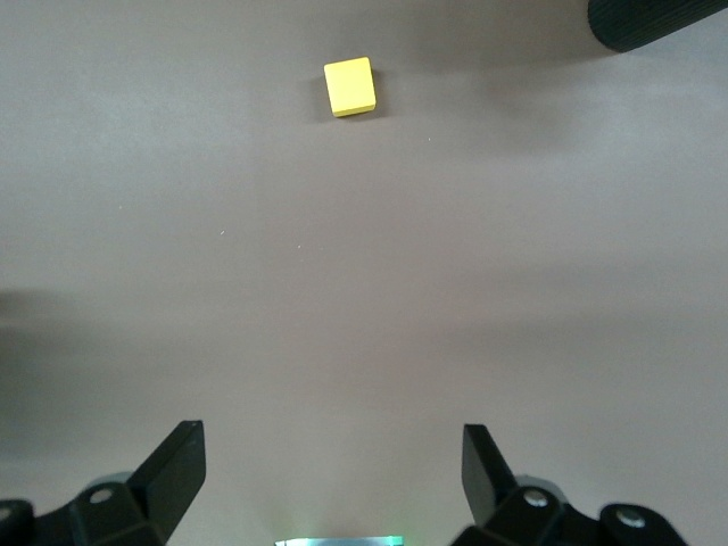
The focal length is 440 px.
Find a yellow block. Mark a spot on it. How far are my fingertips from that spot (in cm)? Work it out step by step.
Where the fingertips would meet: pixel (337, 435), depth ≈ 16.4 cm
Yellow block: pixel (349, 82), depth ≈ 47.7 cm
Forward = object depth − fingertip depth = 47.7 − 16.4 = 31.3 cm
Right of the fingertips ≈ -0.8 cm
Down from the fingertips ≈ -26.9 cm
Straight-line distance = √(forward² + right² + down²) = √(31.3² + (-0.8)² + (-26.9)²) = 41.3 cm
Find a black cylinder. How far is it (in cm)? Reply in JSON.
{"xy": [626, 25], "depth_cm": 46.0}
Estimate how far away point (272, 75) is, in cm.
52.1
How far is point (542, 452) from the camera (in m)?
0.638
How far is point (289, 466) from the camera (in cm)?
63.9
